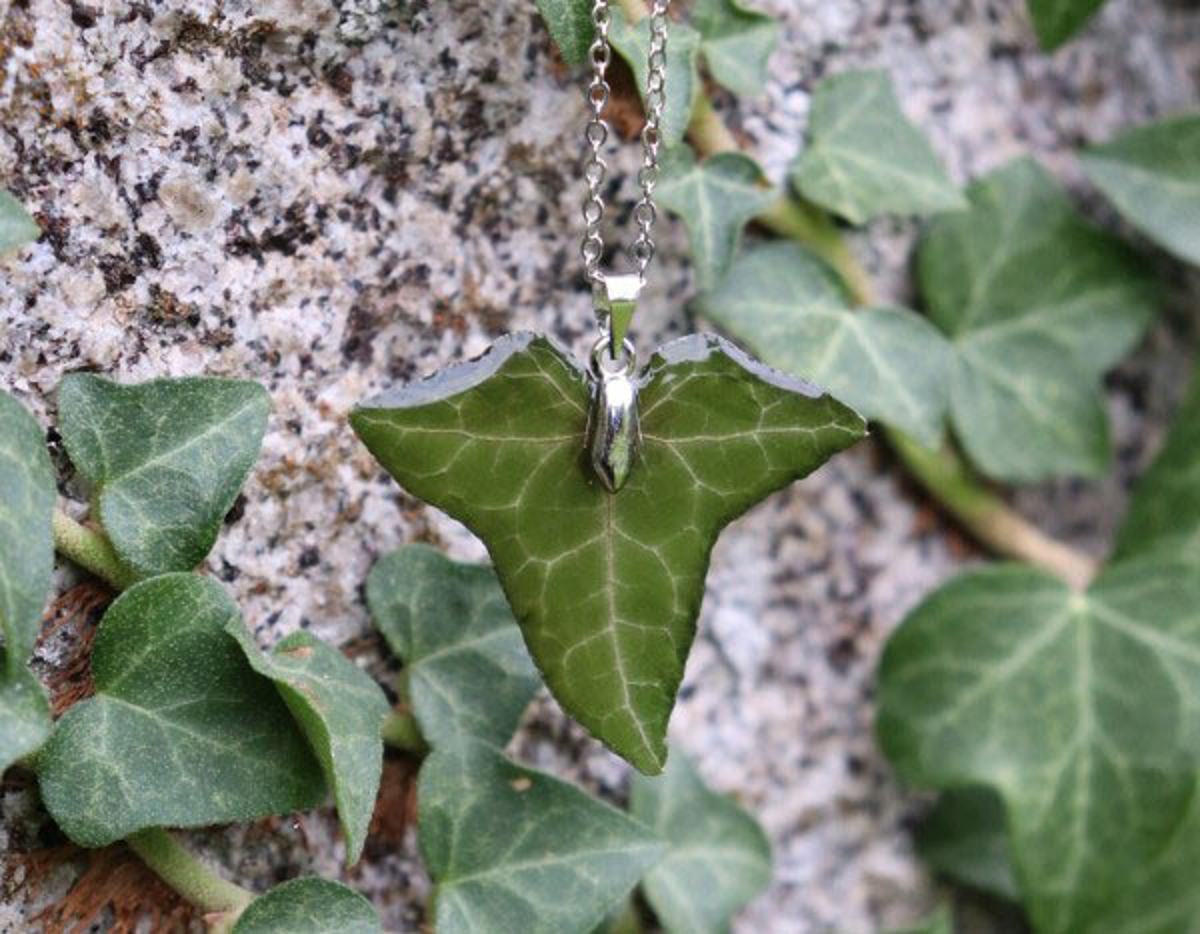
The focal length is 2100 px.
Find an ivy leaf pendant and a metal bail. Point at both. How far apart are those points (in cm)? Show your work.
Ivy leaf pendant: at (591, 533), depth ≈ 17.6 cm
Metal bail: at (615, 417), depth ≈ 17.1 cm
Gap across the image ≈ 1.0 cm
Depth gap = 17.6 - 17.1 = 0.5 cm
Total distance = √(gap across the image² + depth gap²) = √(1.0² + 0.5²) = 1.1 cm
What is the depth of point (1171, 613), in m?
0.224
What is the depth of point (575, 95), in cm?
20.2
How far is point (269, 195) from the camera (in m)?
0.186
